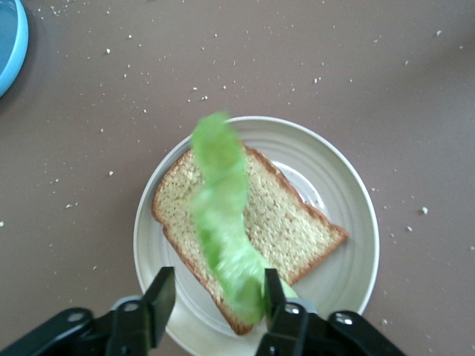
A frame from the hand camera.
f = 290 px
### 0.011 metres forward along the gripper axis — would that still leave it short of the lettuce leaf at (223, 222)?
yes

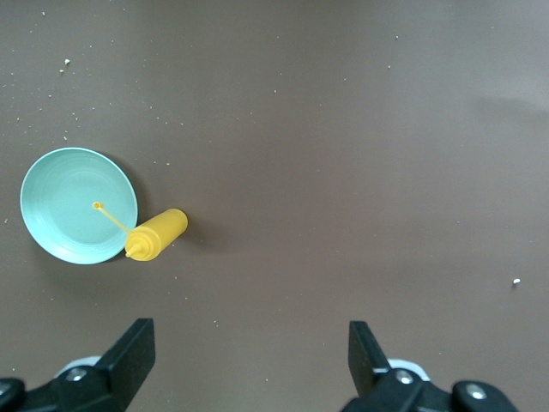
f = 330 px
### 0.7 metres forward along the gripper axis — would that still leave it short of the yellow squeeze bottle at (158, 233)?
no

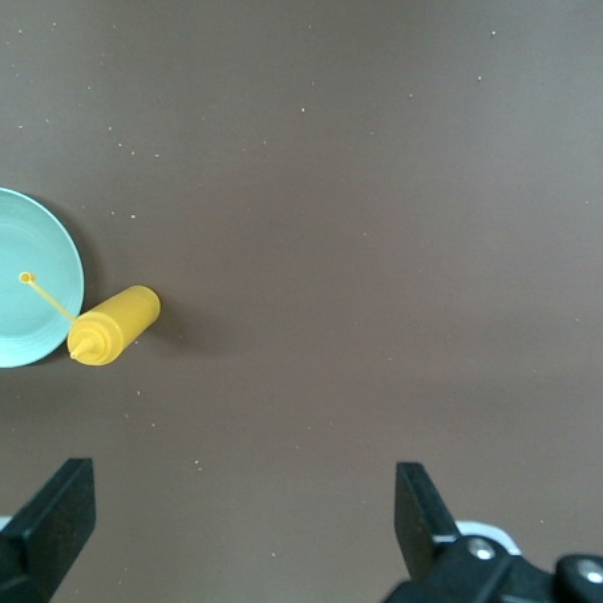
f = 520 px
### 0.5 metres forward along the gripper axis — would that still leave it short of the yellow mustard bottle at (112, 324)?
no

